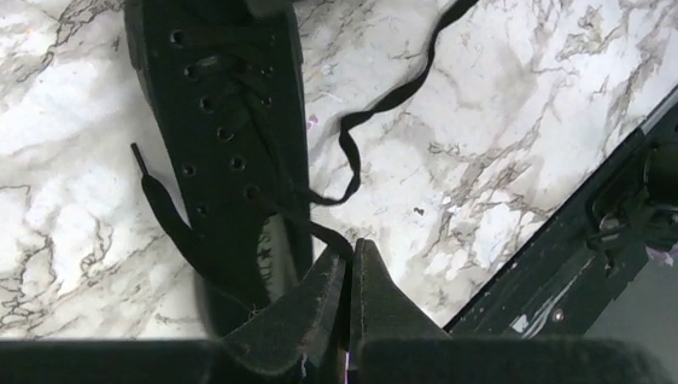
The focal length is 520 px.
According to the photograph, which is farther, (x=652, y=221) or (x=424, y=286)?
(x=652, y=221)

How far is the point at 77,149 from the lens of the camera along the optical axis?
0.276 meters

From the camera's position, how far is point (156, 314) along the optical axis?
0.304 m

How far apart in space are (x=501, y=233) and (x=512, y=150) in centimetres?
6.9

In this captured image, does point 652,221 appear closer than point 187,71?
No

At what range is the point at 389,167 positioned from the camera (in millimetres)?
364

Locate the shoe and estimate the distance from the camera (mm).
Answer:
[223, 118], 269 mm

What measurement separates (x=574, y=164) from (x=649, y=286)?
18.5cm

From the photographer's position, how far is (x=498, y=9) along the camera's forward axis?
39.4 cm

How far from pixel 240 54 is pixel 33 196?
125mm

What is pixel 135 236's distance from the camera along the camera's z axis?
294 millimetres

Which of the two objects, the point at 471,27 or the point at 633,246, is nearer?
the point at 471,27

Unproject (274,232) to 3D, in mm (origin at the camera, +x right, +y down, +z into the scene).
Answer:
(-35, 22, 293)

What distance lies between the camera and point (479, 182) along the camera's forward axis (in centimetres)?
40.6

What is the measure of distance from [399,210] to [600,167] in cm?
23.0

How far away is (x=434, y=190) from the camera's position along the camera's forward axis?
38.6 centimetres

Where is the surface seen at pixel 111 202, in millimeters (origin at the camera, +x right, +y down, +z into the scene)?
(-120, 5, 287)

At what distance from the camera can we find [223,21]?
25.7cm
